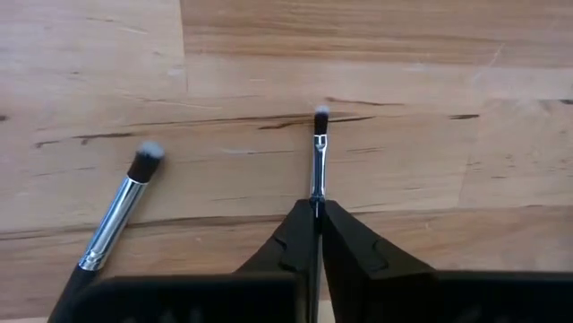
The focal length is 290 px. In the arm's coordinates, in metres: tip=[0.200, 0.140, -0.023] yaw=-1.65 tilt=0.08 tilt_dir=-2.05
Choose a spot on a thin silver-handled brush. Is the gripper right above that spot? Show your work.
Thin silver-handled brush: pixel (318, 155)
Where the gripper would land: (319, 210)
Gap right in the picture ≈ -0.001 m
Gap up in the picture ≈ 0.022 m
Picture right, in the arm's axes = (cos(yaw), sin(yaw)) = (cos(-1.65), sin(-1.65)) = (-0.079, -0.997)
Picture up, in the arm's axes = (-sin(yaw), cos(yaw)) = (0.997, -0.079)
Move = gap right × picture right + gap up × picture up = -0.001 × (-0.079, -0.997) + 0.022 × (0.997, -0.079) = (0.022, -0.001) m
Target = tip + move = (0.200, 0.140) + (0.022, -0.001) = (0.222, 0.139) m
Distance to move = √(0.022² + (-0.001)²) = 0.022 m
Lined up (within 0.02 m)? 0.022 ≥ 0.02, so no
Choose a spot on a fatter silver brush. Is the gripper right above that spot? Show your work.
Fatter silver brush: pixel (121, 208)
Where the gripper would land: (319, 210)
Gap right in the picture ≈ -0.068 m
Gap up in the picture ≈ 0.008 m
Picture right, in the arm's axes = (cos(yaw), sin(yaw)) = (cos(-1.65), sin(-1.65)) = (-0.079, -0.997)
Picture up, in the arm's axes = (-sin(yaw), cos(yaw)) = (0.997, -0.079)
Move = gap right × picture right + gap up × picture up = -0.068 × (-0.079, -0.997) + 0.008 × (0.997, -0.079) = (0.013, 0.067) m
Target = tip + move = (0.200, 0.140) + (0.013, 0.067) = (0.213, 0.207) m
Distance to move = √(0.013² + 0.067²) = 0.068 m
Lined up (within 0.02 m)? 0.068 ≥ 0.02, so no
